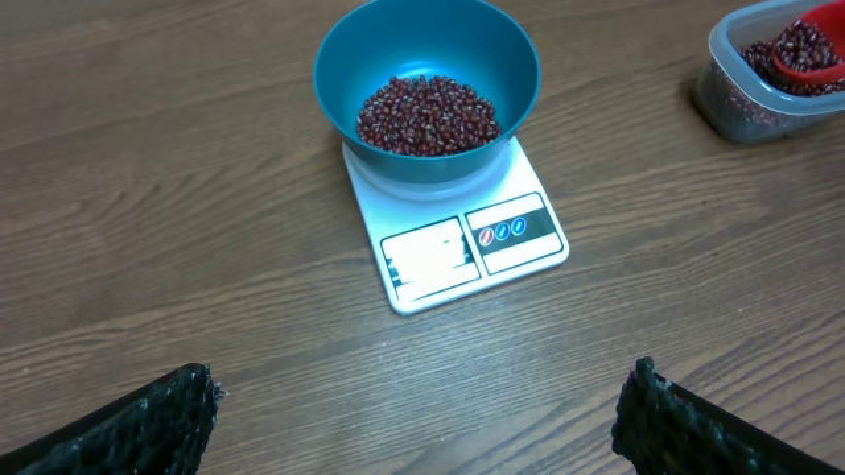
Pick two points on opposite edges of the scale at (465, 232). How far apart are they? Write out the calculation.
Physical size ≈ 15.1 cm
Edges: (369, 232), (536, 176)
Size in the image = sqrt((536 - 369)^2 + (232 - 176)^2) = 176 px
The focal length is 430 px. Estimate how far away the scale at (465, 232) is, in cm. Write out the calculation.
Depth = focal length * physical size / size in the image = 430 * 15.1 / 176 = 36.9 cm
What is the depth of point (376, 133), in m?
0.36
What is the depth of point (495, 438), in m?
0.30
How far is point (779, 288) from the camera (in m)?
0.35
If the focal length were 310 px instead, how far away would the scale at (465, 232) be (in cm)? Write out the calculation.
Depth = focal length * physical size / size in the image = 310 * 15.1 / 176 = 26.6 cm
